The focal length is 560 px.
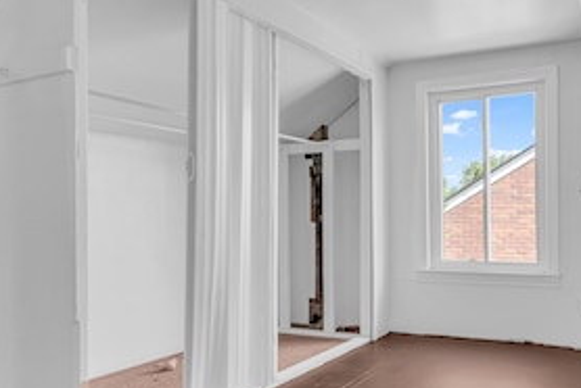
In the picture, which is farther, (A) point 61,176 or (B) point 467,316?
(B) point 467,316

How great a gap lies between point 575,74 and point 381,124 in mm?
1540

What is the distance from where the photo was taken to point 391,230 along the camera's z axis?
15.3 feet

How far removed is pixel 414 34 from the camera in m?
3.91

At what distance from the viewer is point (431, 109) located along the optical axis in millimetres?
4548

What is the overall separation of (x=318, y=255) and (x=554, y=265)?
210 cm

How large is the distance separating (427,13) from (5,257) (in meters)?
2.67

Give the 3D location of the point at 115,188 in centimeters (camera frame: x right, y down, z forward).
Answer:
(-110, -3, 390)

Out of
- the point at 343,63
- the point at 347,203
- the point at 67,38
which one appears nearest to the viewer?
the point at 67,38

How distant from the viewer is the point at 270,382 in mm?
3288

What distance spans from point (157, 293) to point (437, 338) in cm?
216

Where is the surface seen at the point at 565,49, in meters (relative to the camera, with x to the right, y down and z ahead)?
(2.07, -1.08, 3.94)

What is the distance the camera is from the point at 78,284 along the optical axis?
2.25 m

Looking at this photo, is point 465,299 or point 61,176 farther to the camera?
point 465,299

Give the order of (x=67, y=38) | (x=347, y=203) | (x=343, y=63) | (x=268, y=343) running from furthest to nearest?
(x=347, y=203)
(x=343, y=63)
(x=268, y=343)
(x=67, y=38)

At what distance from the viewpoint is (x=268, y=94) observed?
3330 mm

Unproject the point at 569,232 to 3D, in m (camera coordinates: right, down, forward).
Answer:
(2.09, 0.29, 3.88)

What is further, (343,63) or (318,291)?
(318,291)

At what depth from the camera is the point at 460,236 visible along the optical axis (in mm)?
4415

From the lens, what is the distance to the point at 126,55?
3.37 m

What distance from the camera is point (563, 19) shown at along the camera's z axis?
3479 millimetres

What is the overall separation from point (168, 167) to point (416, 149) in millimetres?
1945

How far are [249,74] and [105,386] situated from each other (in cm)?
204
